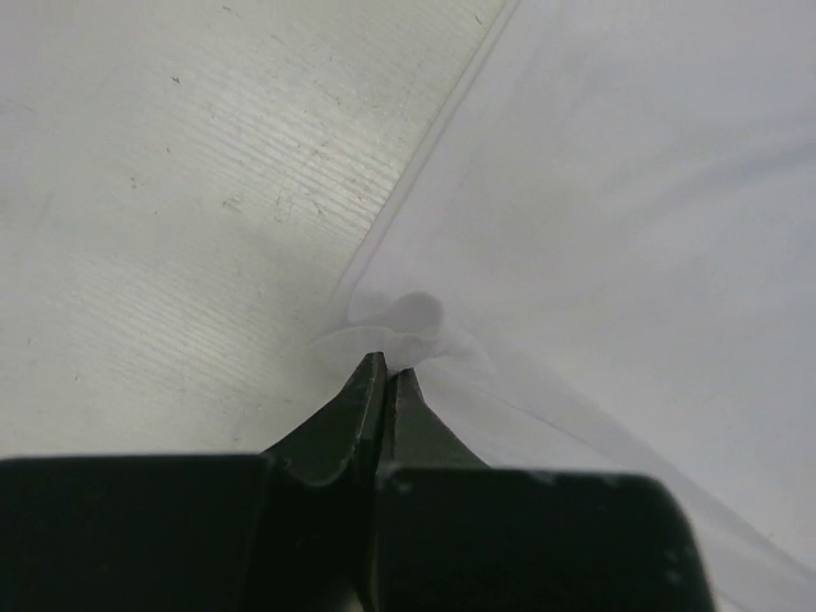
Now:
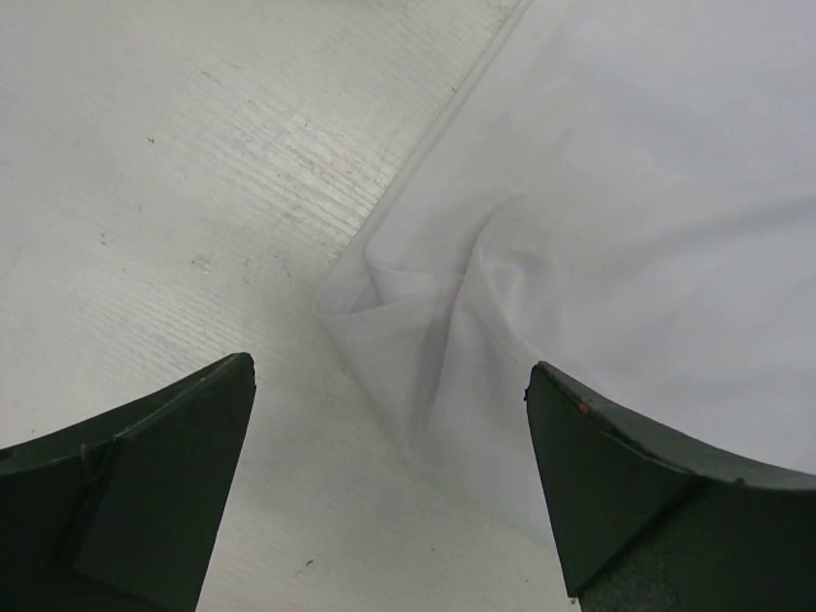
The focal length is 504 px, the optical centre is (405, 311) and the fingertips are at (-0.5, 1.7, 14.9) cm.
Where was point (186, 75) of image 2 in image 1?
[207, 10]
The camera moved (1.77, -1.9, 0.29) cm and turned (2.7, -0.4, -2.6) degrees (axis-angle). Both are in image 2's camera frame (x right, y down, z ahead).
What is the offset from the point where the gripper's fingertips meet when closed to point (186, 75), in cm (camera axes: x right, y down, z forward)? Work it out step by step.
Match in image 1: (207, 10)
Lens distortion: small
With the camera's turn undone = (207, 10) rotated by (-2.7, 0.4, 2.6) degrees = (229, 34)
Shift in x = 229 - 186 = 43 px
Pixels from centre = 229 - 405 = -176 px
Depth = (focal length · move right - pixels from centre · move ahead) / shift = (504 · 1.77 - (-176) · 0.29) / 43 = (892.08 - (-51.04)) / 43 = 943.12 / 43 = 21.9 cm
Right of the camera ≈ -9.6 cm
Down from the camera ≈ -10.4 cm
Offset = (right, down, depth) - fingertips = (-9.6, -10.4, 21.9) - (-0.5, 1.7, 14.9) = (-9.1, -12.1, 7.0) cm
Between the fingers? no
